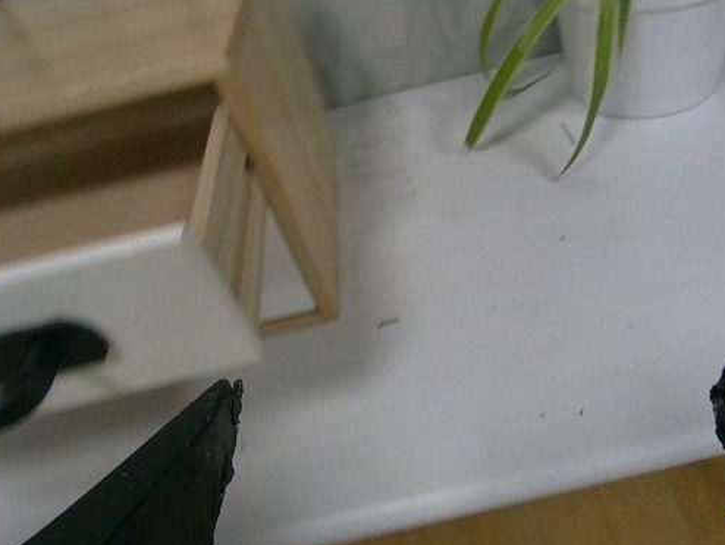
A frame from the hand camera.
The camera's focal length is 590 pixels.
The lateral shift required before the jaws line up with the handle is 0.15 metres left.
The camera's distance to the handle comes out to 0.23 metres.
